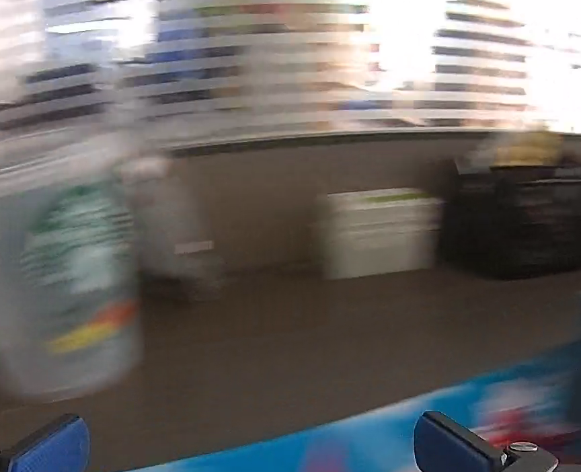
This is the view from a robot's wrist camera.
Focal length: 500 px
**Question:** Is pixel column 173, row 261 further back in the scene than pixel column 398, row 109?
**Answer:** no

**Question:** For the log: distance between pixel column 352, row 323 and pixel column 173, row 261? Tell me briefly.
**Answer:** The real-world distance between pixel column 352, row 323 and pixel column 173, row 261 is approximately 161 mm.

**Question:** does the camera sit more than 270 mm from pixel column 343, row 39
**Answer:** yes

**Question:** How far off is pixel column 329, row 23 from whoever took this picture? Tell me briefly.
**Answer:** Pixel column 329, row 23 has a depth from the camera of 461 mm.

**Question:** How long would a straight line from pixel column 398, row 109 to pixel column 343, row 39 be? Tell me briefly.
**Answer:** The estimated distance from pixel column 343, row 39 to pixel column 398, row 109 is 93 mm.

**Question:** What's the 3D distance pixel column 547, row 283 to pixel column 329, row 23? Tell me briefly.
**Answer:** distance from pixel column 547, row 283 to pixel column 329, row 23 is roughly 336 mm

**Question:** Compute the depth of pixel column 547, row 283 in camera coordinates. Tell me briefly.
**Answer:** The camera sees pixel column 547, row 283 at a depth of 463 mm.

